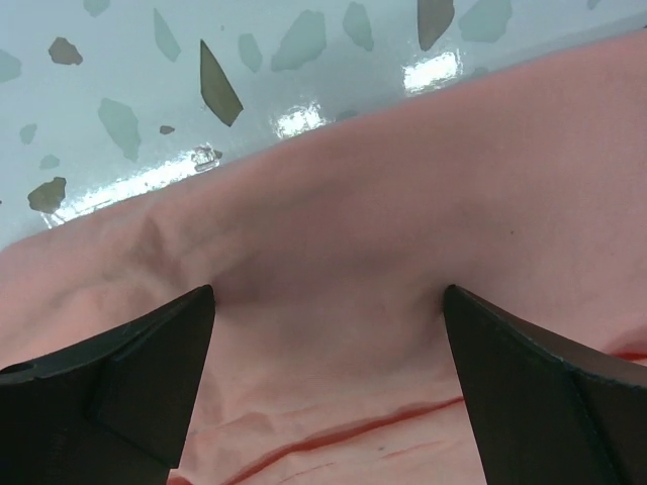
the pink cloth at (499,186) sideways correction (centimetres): 5.9 right
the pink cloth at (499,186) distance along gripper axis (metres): 0.022
